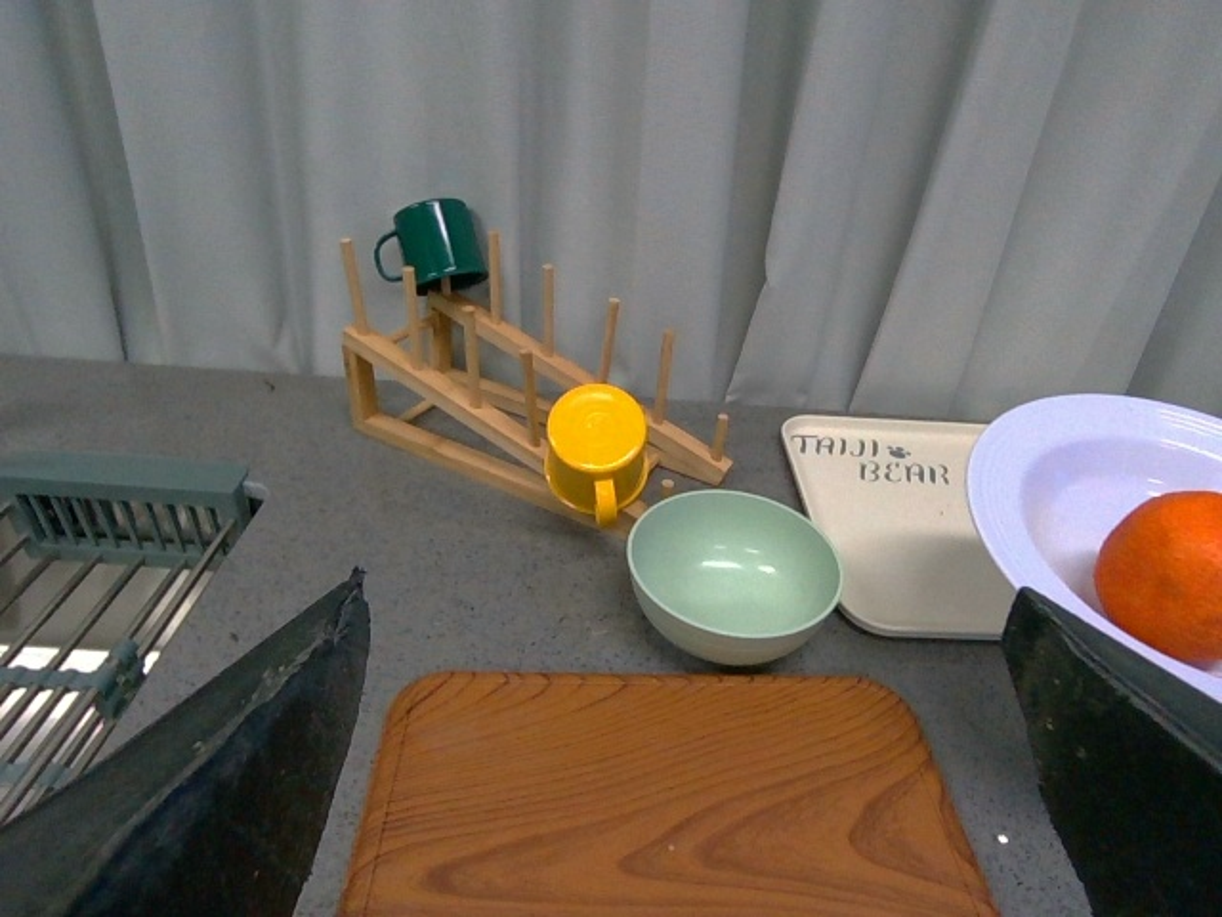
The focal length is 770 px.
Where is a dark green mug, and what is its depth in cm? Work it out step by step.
Pixel: (442, 237)
Edge pixels: (422, 202), (434, 289)
Span in pixels = √((434 - 422)² + (289 - 202)²) = 88 px
Real span ≈ 7.4 cm
Distance from the camera = focal length × real span / span in pixels = 770 × 7.4 / 88 = 64.8 cm
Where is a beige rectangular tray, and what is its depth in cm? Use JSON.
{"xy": [898, 526], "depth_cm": 61.7}
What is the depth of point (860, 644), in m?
0.505
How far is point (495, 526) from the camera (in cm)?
58.7
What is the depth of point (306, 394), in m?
0.741
